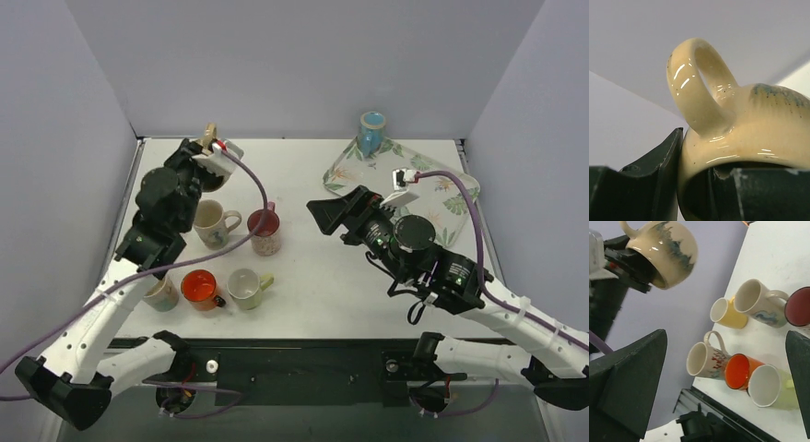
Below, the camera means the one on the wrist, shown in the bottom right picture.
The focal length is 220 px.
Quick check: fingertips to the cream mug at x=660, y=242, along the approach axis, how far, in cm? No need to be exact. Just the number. 18
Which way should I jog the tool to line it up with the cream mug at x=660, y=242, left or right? left
